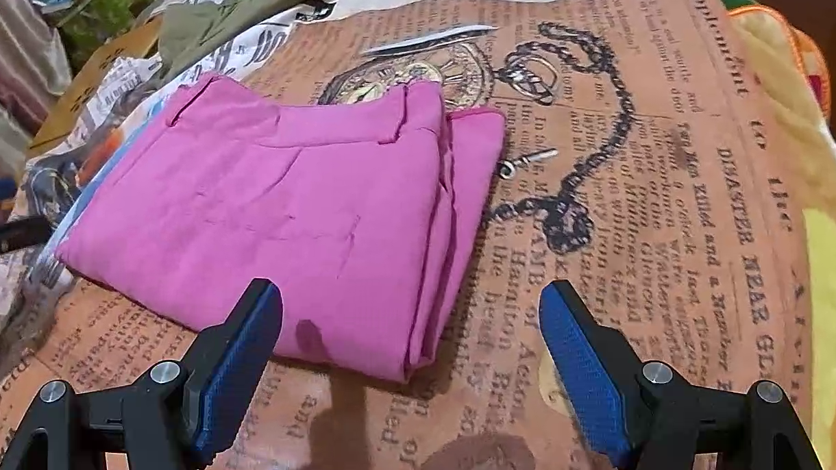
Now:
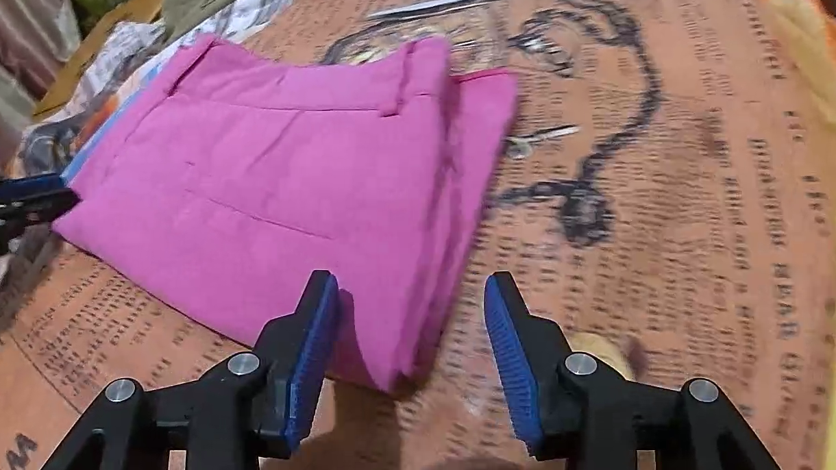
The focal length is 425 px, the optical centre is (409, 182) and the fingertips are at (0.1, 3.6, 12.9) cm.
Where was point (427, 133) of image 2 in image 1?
[425, 161]
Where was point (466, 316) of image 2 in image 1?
[469, 314]
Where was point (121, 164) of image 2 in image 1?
[128, 195]
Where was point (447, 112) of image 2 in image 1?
[441, 143]
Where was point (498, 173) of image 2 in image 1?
[489, 194]
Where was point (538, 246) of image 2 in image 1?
[526, 254]
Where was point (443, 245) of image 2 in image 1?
[442, 256]
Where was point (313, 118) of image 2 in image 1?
[316, 151]
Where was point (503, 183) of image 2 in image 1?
[493, 201]
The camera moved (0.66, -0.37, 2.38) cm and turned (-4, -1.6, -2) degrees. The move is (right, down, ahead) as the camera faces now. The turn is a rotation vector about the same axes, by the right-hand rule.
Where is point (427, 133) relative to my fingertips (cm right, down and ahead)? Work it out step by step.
In image 1: (425, 161)
Lens distortion: too large to triangulate
Estimated depth ~ 17.1 cm
Right of the camera = (x - centre x) * depth / focal length = (427 - 409) * 17.1 / 425 = 0.7 cm
Down from the camera = (y - centre y) * depth / focal length = (133 - 182) * 17.1 / 425 = -2.0 cm
Offset = (right, down, depth) - fingertips = (0.7, -2.0, 17.1) - (0.1, 3.6, 12.9) = (0.6, -5.6, 4.2) cm
Between the fingers? no
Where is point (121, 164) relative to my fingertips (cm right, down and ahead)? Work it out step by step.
In image 1: (128, 195)
Lens distortion: too large to triangulate
Estimated depth ~ 21.2 cm
Right of the camera ~ -17.2 cm
Down from the camera ~ -1.1 cm
Offset = (right, down, depth) - fingertips = (-17.2, -1.1, 21.2) - (0.1, 3.6, 12.9) = (-17.3, -4.7, 8.3) cm
Between the fingers? no
